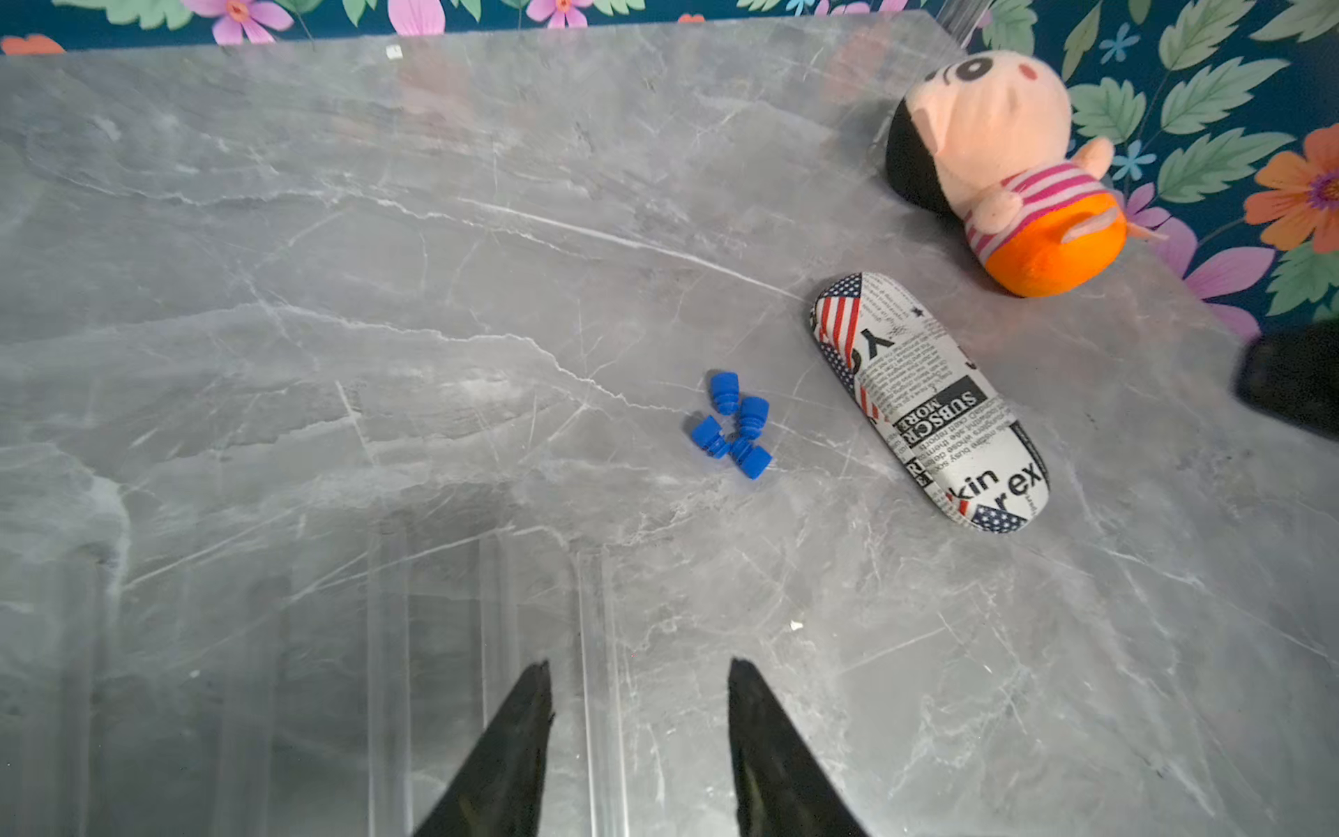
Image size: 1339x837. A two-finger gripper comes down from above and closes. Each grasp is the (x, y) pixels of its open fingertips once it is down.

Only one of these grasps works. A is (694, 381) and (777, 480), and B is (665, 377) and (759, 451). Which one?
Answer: A

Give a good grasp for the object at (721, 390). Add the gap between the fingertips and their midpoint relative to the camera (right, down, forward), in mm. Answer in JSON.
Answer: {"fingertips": [[707, 485], [757, 381]], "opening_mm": 71, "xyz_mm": [48, 6, 263]}

